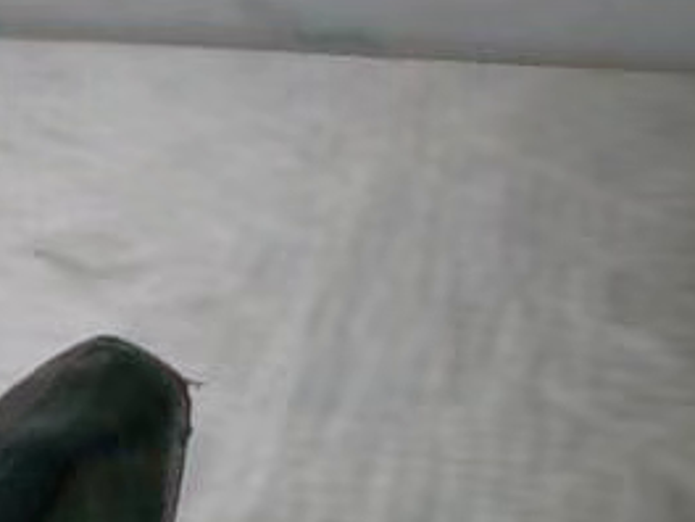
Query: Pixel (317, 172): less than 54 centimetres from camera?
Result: No.
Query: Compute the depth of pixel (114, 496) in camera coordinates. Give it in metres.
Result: Roughly 0.082 metres from the viewpoint.
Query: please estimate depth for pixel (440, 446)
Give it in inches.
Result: 27.9 inches from the camera.
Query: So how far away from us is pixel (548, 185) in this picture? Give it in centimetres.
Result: I'd say 104.7 centimetres.
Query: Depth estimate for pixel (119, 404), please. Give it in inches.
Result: 3.4 inches or so.
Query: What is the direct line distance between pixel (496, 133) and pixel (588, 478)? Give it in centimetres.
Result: Roughly 55.7 centimetres.
